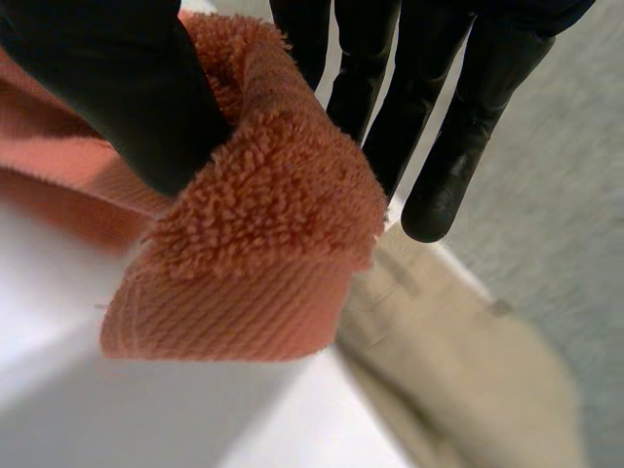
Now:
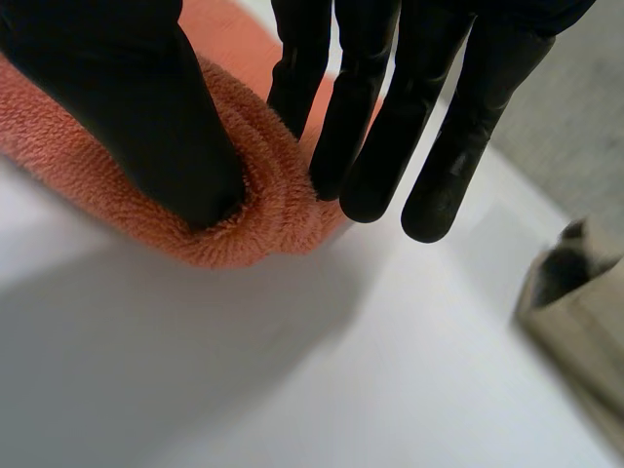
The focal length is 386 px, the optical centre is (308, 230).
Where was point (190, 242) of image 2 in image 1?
moved
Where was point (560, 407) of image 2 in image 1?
[322, 360]
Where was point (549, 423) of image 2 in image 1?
[304, 369]
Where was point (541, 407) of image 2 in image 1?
[302, 358]
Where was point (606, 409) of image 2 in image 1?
[358, 361]
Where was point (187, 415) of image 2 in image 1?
out of view
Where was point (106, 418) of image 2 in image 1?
out of view
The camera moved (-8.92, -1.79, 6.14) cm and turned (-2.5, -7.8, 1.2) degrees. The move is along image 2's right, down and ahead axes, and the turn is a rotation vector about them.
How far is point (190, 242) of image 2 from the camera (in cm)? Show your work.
In image 1: it moved, so can't triangulate
Estimated depth ≈ 11.1 cm
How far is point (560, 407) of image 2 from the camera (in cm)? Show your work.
In image 1: (322, 360)
Lens distortion: small
With the camera's turn undone = (322, 360) rotated by (2.5, 7.8, -1.2) degrees = (377, 342)
Shift in x = 377 − 560 = -183 px
Pixels from centre = 377 − 308 = 69 px
Depth = (focal length × move right − pixels from centre × move ahead) / shift = (386 × (-8.92) − 69 × 6.14) / (-183) = (-3443.12 − 423.66) / (-183) = -3866.78 / (-183) = 21.1 cm
